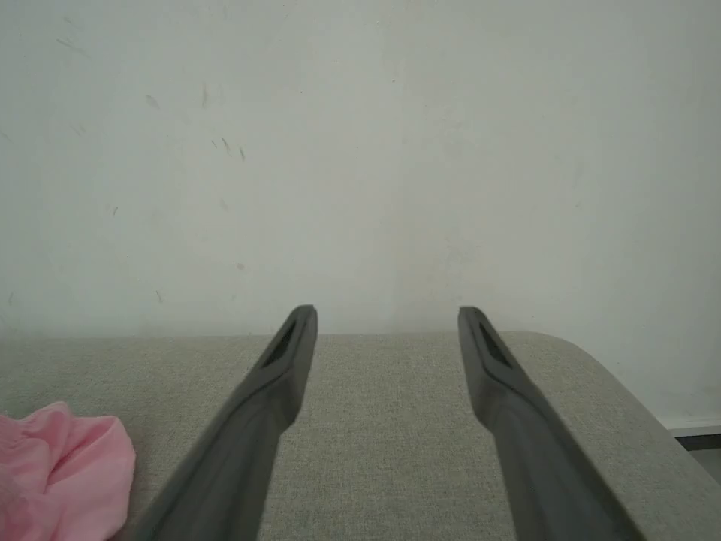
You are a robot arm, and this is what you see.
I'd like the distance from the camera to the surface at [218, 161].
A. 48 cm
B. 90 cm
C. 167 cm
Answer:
A
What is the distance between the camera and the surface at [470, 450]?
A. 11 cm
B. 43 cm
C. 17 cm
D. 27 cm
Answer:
D
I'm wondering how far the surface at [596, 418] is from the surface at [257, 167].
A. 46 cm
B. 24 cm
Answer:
A
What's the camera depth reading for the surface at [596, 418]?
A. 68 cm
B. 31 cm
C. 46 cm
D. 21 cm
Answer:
B
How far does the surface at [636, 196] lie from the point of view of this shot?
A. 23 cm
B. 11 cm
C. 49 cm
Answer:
C
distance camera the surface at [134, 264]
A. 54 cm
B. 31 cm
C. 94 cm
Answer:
A
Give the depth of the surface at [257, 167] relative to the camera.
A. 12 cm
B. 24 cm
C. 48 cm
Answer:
C
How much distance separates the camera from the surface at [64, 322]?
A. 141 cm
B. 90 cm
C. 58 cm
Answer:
C
